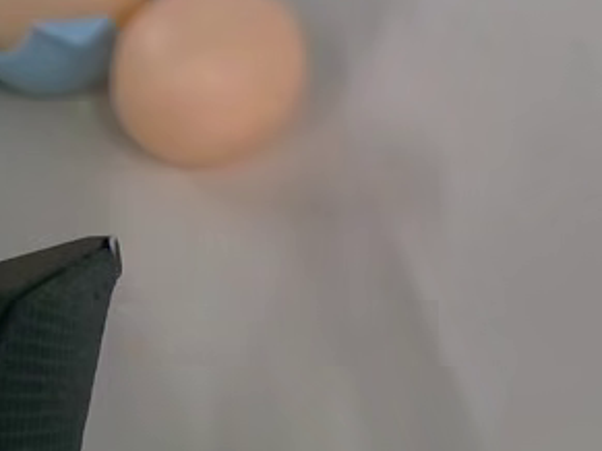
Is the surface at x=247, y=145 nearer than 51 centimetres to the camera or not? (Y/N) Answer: Y
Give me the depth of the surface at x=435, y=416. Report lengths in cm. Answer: 16.4 centimetres
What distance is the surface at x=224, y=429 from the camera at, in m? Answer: 0.159 metres
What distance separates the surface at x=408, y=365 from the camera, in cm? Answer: 17.3 centimetres
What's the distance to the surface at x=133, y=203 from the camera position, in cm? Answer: 20.3 centimetres
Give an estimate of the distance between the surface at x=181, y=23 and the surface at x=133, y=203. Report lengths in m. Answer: 0.046 metres
